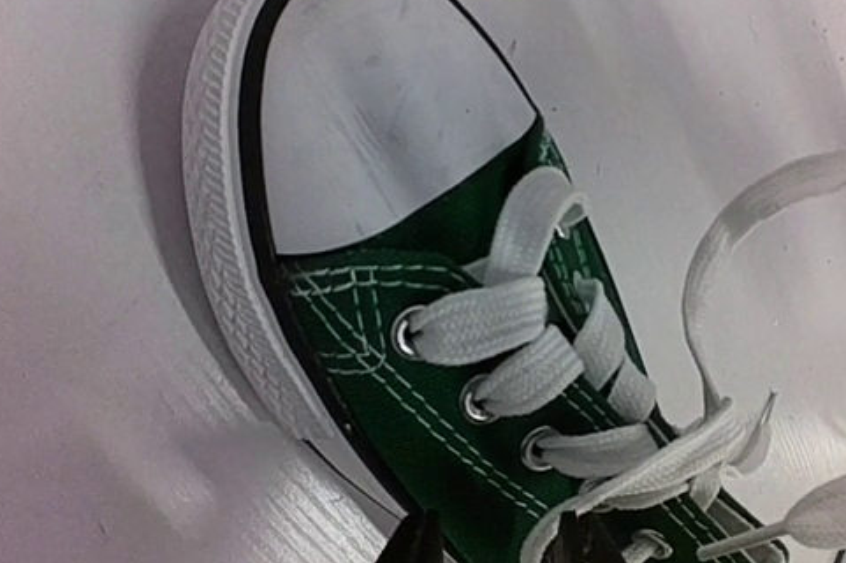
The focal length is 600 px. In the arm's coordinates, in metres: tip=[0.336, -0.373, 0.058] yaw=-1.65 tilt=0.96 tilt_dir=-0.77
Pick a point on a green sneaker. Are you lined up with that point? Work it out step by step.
Green sneaker: pixel (410, 285)
Going straight down, the gripper lands at: (456, 517)
Error right in the picture ≈ -0.016 m
Error up in the picture ≈ 0.043 m
Picture right, in the arm's axes = (cos(yaw), sin(yaw)) = (cos(-1.65), sin(-1.65)) = (-0.079, -0.997)
Picture up, in the arm's axes = (-sin(yaw), cos(yaw)) = (0.997, -0.079)
Move = error right * picture right + error up * picture up = -0.016 * (-0.079, -0.997) + 0.043 * (0.997, -0.079) = (0.044, 0.013) m
Goal = tip + move = (0.336, -0.373) + (0.044, 0.013) = (0.380, -0.360) m
Length of the move = sqrt(0.044^2 + 0.013^2) = 0.046 m
Lined up (within 0.02 m)? 0.046 >= 0.02, so no
